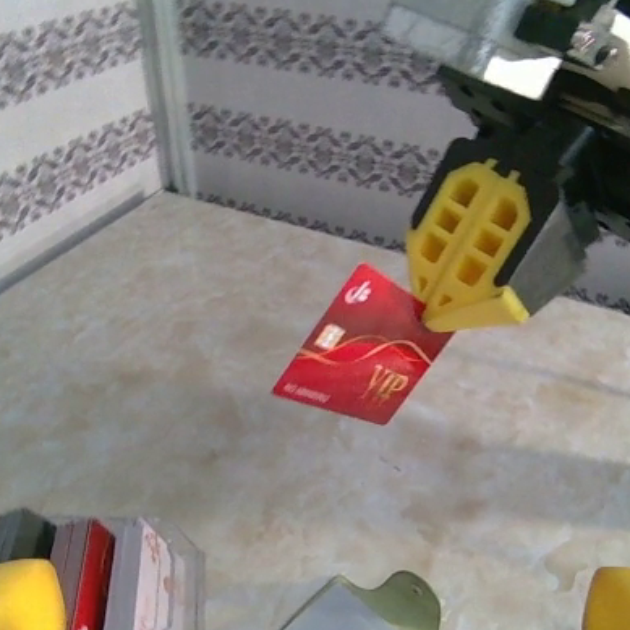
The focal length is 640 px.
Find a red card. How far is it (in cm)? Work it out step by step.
Pixel: (357, 347)
Opposite edges: (328, 410), (408, 295)
Span in the image = √((408 - 328)² + (410 - 295)²) = 140 px
True span ≈ 5.2 cm
Distance from the camera = focal length × true span / span in the image = 640 × 5.2 / 140 = 23.8 cm
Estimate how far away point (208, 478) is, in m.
0.52
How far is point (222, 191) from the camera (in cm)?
95.9
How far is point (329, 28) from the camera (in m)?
0.74
